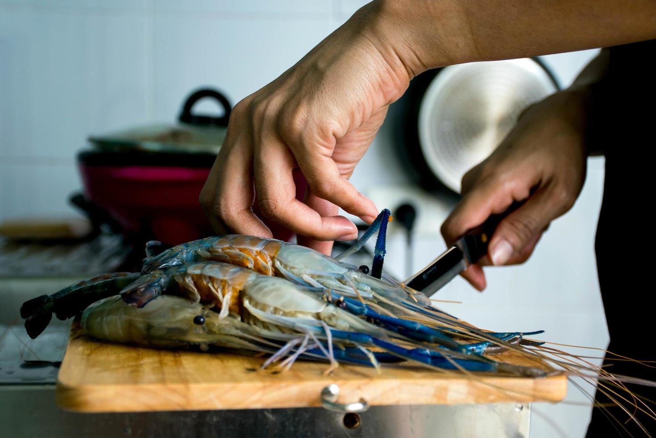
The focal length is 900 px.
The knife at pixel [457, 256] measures 2.1 cm across.
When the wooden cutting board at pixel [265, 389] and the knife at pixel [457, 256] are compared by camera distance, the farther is the knife.
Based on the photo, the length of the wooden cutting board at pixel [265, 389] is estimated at 26.6 cm.
